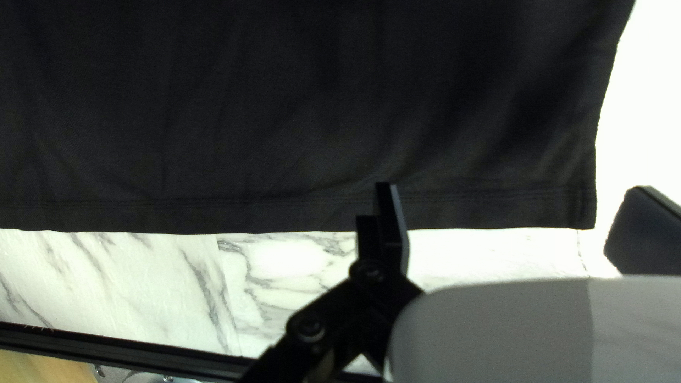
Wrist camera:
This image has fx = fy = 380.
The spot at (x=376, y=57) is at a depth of 18.0 centimetres.
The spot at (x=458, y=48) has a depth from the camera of 17.1 centimetres.
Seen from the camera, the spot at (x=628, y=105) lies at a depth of 17.2 centimetres.
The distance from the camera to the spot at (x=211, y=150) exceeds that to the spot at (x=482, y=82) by 4.5 centimetres.
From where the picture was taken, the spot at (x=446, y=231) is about 22.3 centimetres away.
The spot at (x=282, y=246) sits 25.2 centimetres from the camera.
